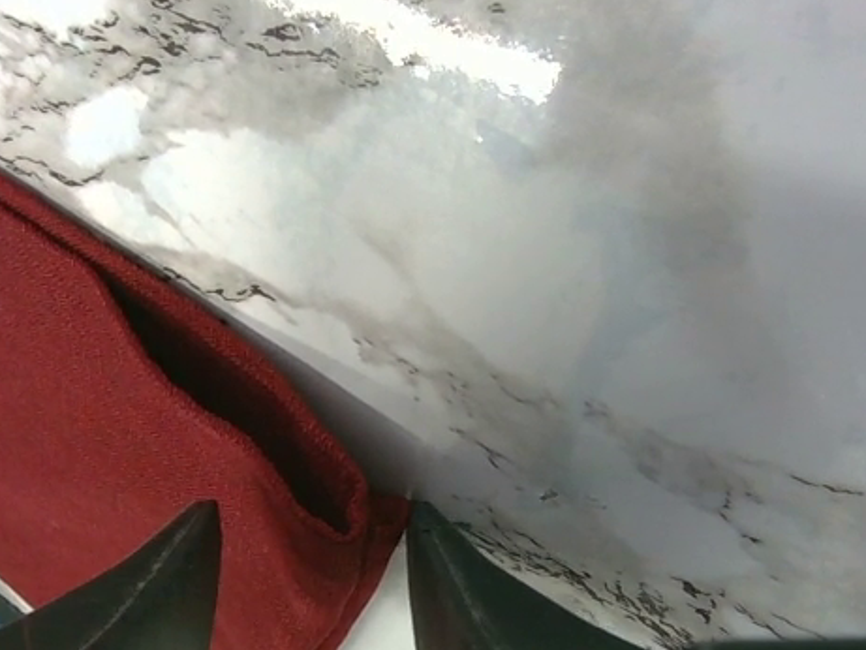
**how much further forward from the gripper tips to the cloth @ x=32, y=387
In m, please. Leave out the unit.**
0.064

**Lateral offset direction of the cloth @ x=32, y=387 relative to the TCP: left or right?**
left

